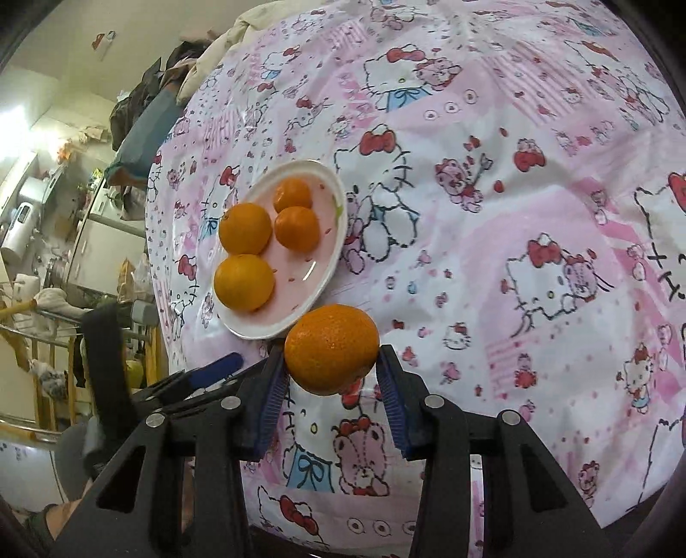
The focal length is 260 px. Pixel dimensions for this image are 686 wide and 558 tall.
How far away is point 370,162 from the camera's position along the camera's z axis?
0.733 feet

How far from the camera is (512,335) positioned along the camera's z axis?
13.0 cm

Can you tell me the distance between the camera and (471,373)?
0.13 meters

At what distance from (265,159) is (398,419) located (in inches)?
13.60

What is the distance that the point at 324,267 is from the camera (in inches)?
9.32

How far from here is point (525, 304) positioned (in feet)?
0.42

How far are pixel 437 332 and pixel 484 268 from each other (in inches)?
2.05

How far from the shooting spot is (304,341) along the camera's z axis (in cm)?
10.9

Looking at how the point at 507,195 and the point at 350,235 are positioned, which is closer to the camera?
the point at 507,195

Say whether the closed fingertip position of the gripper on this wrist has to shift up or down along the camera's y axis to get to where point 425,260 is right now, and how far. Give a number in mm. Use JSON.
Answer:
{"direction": "up", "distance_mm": 54}

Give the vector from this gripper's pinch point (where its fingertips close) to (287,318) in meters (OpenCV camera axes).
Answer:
(-0.040, -0.009, 0.094)

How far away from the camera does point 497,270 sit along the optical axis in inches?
5.70

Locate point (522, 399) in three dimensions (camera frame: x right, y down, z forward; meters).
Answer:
(0.113, 0.068, 0.118)

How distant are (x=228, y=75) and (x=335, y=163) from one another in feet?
1.89

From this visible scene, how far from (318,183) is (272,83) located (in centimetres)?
31.4

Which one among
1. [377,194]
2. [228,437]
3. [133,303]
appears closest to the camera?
[228,437]

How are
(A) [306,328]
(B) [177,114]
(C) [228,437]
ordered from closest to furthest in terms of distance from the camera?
1. (C) [228,437]
2. (A) [306,328]
3. (B) [177,114]

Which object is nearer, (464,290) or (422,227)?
(464,290)

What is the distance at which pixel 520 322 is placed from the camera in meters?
0.13

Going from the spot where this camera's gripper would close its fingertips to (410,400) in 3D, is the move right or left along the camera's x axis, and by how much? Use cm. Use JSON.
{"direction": "right", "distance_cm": 2.5}

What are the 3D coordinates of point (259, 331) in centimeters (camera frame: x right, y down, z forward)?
(-6.8, 4.2, 23.7)

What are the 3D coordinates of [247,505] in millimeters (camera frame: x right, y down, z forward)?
(-92, 235, 200)

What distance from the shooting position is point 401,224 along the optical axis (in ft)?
0.64

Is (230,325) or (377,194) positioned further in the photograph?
(230,325)

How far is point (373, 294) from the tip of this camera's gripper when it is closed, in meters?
0.08

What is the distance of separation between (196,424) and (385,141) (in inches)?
9.77

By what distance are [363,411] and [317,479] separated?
0.07m
